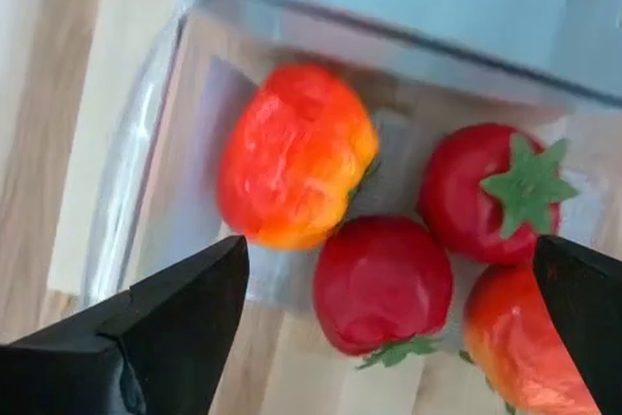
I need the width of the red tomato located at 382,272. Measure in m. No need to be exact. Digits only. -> 0.06
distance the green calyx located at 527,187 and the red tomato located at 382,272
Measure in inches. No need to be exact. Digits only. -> 3
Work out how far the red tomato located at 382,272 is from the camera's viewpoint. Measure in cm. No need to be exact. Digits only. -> 17
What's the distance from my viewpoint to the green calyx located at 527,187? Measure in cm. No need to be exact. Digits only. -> 17
